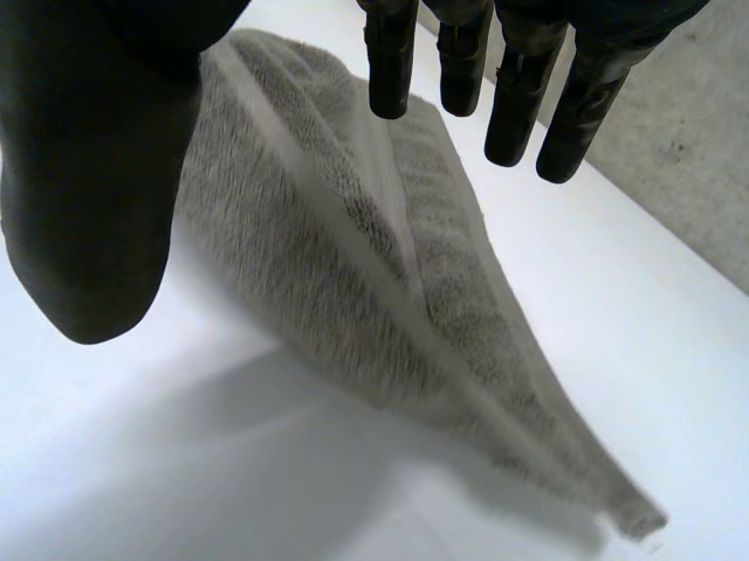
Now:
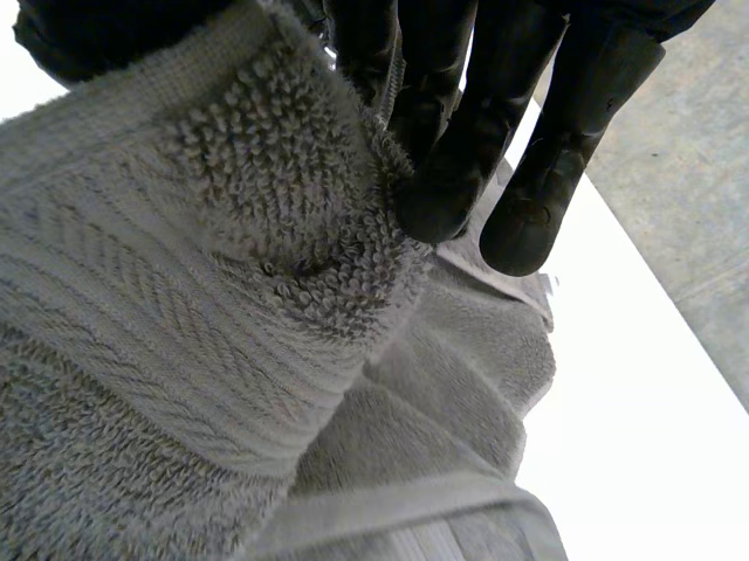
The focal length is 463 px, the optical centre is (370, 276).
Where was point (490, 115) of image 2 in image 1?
moved
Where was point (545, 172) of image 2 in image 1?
moved
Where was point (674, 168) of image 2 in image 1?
out of view
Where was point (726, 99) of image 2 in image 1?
out of view
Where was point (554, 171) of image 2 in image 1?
moved
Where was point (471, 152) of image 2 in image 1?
moved
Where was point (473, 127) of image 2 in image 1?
moved
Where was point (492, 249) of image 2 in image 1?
moved
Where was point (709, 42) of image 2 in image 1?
out of view
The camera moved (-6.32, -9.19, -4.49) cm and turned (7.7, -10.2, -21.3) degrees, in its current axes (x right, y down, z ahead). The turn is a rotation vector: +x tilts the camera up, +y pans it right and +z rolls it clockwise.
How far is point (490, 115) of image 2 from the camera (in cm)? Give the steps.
Same point in image 1: it moved, so can't triangulate
Estimated depth ≈ 11.5 cm
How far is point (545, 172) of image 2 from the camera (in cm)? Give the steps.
Same point in image 1: it moved, so can't triangulate
Estimated depth ≈ 11.1 cm
